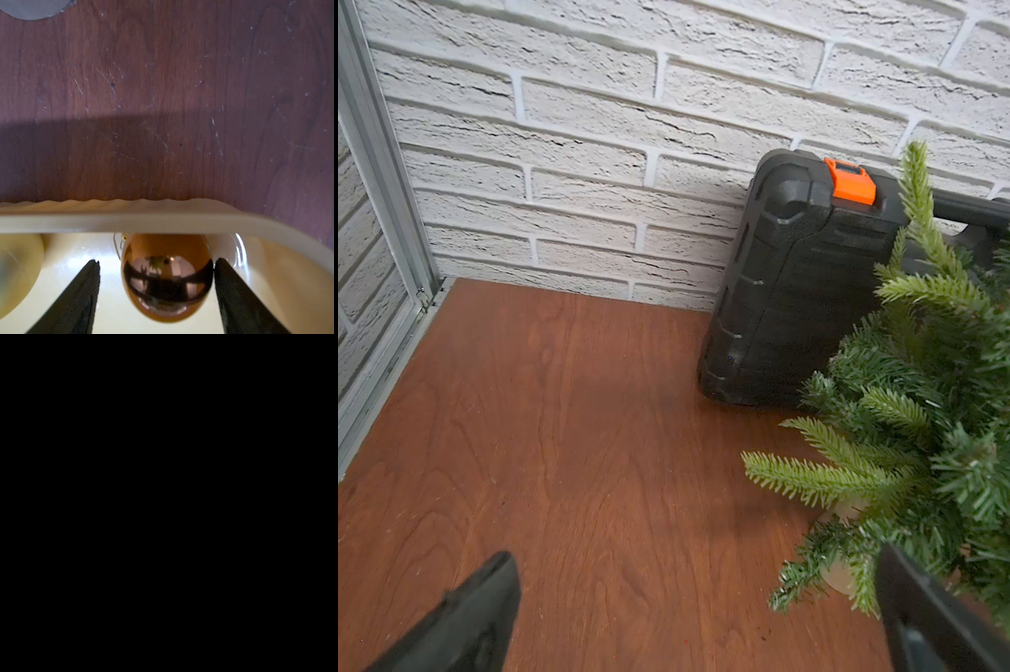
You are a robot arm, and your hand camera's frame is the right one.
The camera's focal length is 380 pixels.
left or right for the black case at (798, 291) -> right
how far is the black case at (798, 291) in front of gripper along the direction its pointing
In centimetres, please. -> 27.0cm
